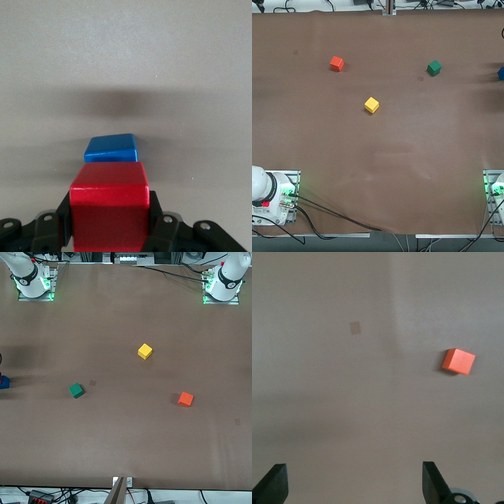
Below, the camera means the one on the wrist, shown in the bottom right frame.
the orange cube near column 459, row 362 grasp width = 6.4 cm
